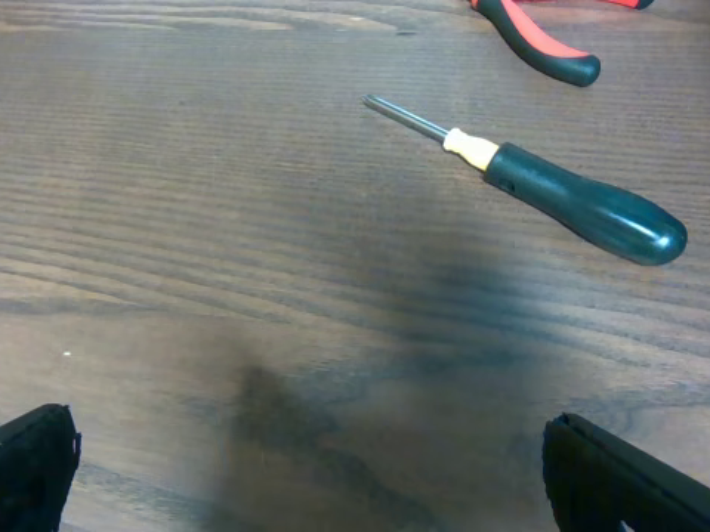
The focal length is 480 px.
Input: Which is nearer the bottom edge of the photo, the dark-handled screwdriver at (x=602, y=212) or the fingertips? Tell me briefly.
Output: The fingertips are closer to the bottom edge than the dark-handled screwdriver at (x=602, y=212).
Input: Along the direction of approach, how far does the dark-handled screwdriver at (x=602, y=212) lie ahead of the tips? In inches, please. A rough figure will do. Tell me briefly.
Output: Roughly 4 inches.
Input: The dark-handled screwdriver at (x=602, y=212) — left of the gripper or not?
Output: no
